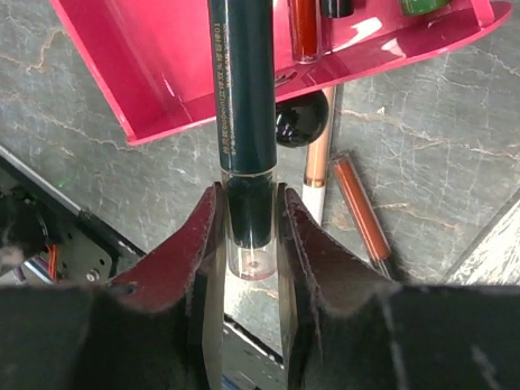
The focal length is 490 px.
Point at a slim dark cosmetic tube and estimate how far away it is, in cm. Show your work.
Pixel: (240, 40)
Edge pixels: (213, 77), (274, 75)
Span in pixels = sqrt((274 - 213)**2 + (77 - 75)**2) = 61 px
True span ~ 1.6 cm
Distance from the camera = focal length * true span / span in pixels = 490 * 1.6 / 61 = 12.9 cm
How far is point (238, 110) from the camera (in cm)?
12.8
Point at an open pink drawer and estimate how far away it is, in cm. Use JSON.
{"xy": [122, 7], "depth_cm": 23.7}
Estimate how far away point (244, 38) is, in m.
0.120
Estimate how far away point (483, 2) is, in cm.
14.6
